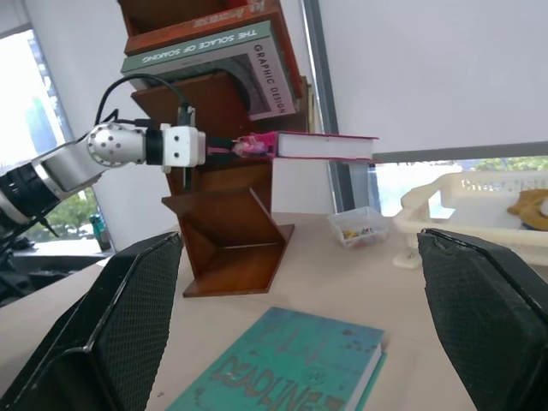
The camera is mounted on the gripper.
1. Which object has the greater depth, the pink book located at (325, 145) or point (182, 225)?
Point (182, 225).
